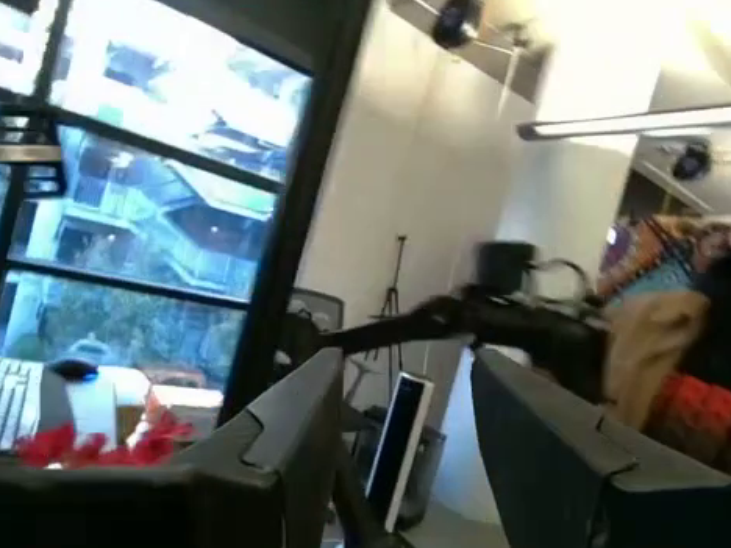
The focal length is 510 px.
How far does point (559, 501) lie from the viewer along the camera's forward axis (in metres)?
0.072

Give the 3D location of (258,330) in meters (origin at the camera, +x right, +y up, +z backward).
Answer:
(-0.103, -0.054, -0.487)

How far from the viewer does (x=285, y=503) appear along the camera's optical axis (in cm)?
5.3

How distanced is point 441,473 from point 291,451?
11.707ft

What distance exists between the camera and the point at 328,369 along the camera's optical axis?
0.091 meters

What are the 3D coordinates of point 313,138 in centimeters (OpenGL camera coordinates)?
(-5.0, 12.9, -48.4)

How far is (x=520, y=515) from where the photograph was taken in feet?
0.281

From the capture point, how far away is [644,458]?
0.061 metres

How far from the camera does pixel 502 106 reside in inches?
131.31

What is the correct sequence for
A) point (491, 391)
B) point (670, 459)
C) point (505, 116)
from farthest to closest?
point (505, 116) → point (491, 391) → point (670, 459)

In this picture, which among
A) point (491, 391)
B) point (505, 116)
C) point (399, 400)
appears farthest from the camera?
point (505, 116)

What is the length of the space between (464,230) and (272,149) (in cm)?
136.1

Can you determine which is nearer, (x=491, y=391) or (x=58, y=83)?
(x=491, y=391)

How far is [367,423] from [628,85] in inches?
85.90

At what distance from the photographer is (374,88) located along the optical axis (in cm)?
311.1

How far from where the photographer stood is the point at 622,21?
2.454 m

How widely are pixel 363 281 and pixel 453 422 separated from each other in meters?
1.090

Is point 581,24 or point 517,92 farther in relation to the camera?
point 517,92

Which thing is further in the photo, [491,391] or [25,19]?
[25,19]

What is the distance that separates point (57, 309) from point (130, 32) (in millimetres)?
1557

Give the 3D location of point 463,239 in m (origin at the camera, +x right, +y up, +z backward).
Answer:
(0.653, 0.229, -3.403)

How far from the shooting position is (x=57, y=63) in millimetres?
2549

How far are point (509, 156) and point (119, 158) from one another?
241.3 cm
